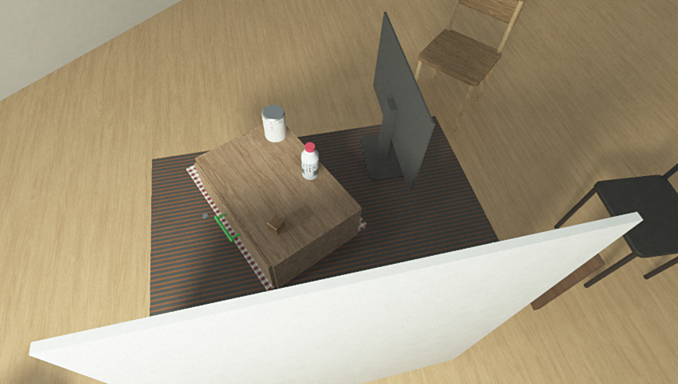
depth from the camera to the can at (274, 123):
4 feet.
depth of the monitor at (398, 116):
4 feet.
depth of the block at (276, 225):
4 feet.
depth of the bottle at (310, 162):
4 feet.
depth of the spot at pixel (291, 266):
4 feet.
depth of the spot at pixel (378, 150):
5 feet.
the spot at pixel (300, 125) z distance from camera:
9 feet.
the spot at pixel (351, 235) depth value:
4 feet.
